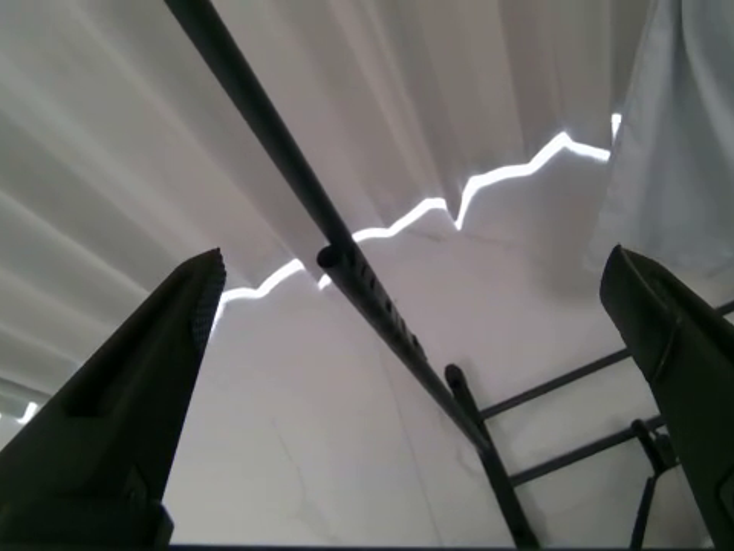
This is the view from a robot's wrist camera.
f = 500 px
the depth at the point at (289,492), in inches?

About 43.8 in.

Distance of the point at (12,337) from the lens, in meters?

1.311 m from the camera.

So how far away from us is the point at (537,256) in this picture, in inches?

Roughly 47.1 in.

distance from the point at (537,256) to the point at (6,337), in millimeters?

About 1380 mm.

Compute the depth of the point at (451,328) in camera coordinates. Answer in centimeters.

Somewhere near 118.2 cm.

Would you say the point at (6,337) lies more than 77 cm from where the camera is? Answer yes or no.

Yes

